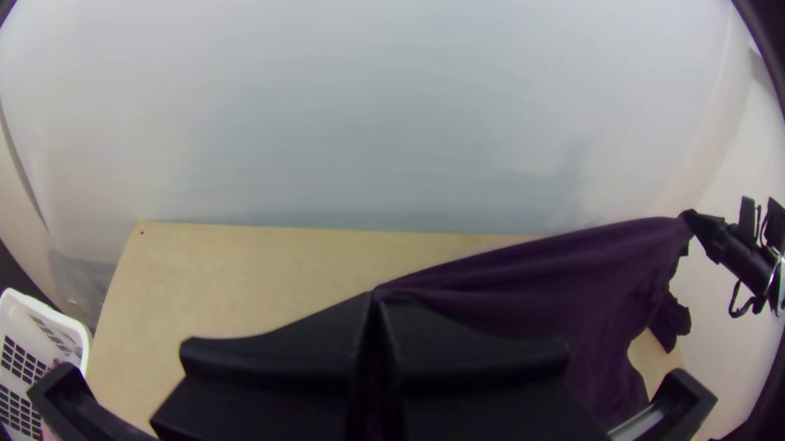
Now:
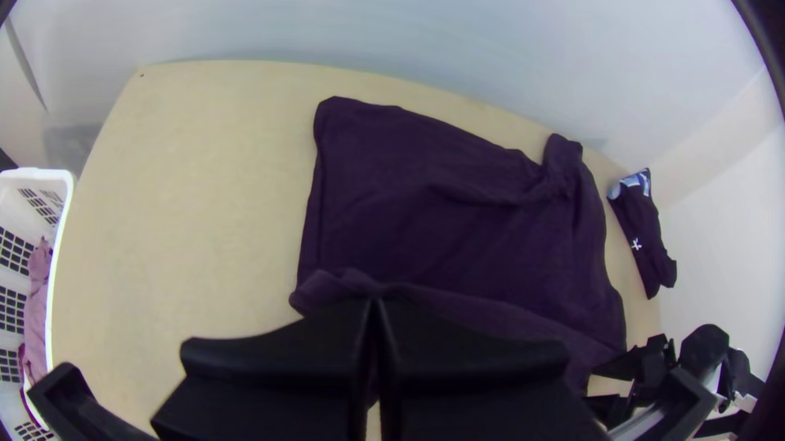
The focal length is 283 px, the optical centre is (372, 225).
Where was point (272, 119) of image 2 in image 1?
[292, 301]
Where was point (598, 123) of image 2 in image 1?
[598, 211]
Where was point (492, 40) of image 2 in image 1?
[490, 175]
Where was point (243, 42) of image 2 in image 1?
[249, 209]
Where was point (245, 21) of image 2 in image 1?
[249, 190]
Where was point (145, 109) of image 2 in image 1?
[162, 279]
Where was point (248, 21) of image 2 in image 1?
[252, 190]
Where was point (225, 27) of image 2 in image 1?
[229, 195]
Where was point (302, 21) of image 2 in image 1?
[305, 189]
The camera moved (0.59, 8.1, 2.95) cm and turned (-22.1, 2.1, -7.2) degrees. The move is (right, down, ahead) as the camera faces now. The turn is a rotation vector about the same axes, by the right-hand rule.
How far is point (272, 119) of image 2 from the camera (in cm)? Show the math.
Same point in image 1: (292, 301)
Lens distortion: too large to triangulate
Depth ≈ 32.2 cm
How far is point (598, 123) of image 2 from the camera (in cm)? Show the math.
Same point in image 1: (598, 211)
Lens distortion: too large to triangulate
Depth ≈ 50.9 cm
